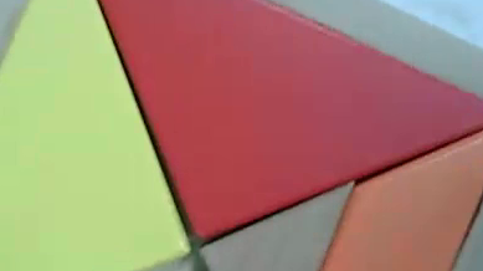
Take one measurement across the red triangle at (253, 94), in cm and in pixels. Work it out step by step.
True size ≈ 5.1 cm
Opposite edges: (191, 228), (291, 13)
Size in pixels = sqrt((291 - 191)^2 + (228 - 13)^2) = 237 px
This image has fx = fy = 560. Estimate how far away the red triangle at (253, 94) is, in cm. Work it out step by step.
Distance from the camera = focal length * true size / size in pixels = 560 * 5.1 / 237 = 12.1 cm
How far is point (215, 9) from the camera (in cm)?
12.0
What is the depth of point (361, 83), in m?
0.122
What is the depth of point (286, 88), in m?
0.121
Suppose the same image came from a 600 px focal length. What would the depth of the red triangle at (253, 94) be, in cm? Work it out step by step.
Distance from the camera = focal length * true size / size in pixels = 600 * 5.1 / 237 = 12.9 cm
